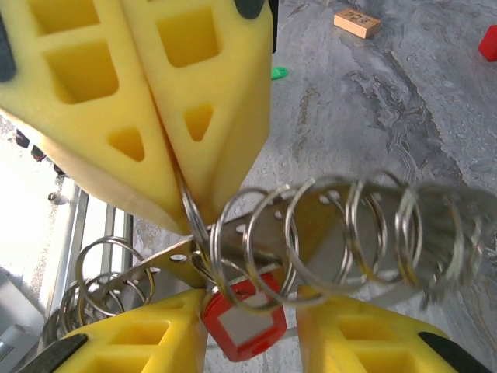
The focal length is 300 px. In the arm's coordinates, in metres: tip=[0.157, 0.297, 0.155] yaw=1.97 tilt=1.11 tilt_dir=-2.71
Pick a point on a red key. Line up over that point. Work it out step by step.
Red key: pixel (242, 325)
Spot straight below the gripper: (252, 301)
Error right in the picture ≈ -0.003 m
Error up in the picture ≈ -0.006 m
Picture right, in the arm's axes = (cos(yaw), sin(yaw)) = (cos(1.97), sin(1.97)) = (-0.389, 0.921)
Picture up, in the arm's axes = (-sin(yaw), cos(yaw)) = (-0.921, -0.389)
Move = error right × picture right + error up × picture up = -0.003 × (-0.389, 0.921) + (-0.006) × (-0.921, -0.389) = (0.007, 0.000) m
Goal = tip + move = (0.157, 0.297) + (0.007, 0.000) = (0.164, 0.297) m
Distance to move = √(0.007² + 0.000²) = 0.007 m
Lined up before the move (within 0.02 m)? 0.007 < 0.02, so yes
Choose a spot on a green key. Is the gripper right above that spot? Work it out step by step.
Green key: pixel (279, 74)
Spot straight below the gripper: (252, 301)
Error right in the picture ≈ 0.031 m
Error up in the picture ≈ 0.321 m
Picture right, in the arm's axes = (cos(yaw), sin(yaw)) = (cos(1.97), sin(1.97)) = (-0.389, 0.921)
Picture up, in the arm's axes = (-sin(yaw), cos(yaw)) = (-0.921, -0.389)
Move = error right × picture right + error up × picture up = 0.031 × (-0.389, 0.921) + 0.321 × (-0.921, -0.389) = (-0.308, -0.096) m
Goal = tip + move = (0.157, 0.297) + (-0.308, -0.096) = (-0.151, 0.201) m
Distance to move = √((-0.308)² + (-0.096)²) = 0.323 m
Lined up (within 0.02 m)? 0.323 ≥ 0.02, so no
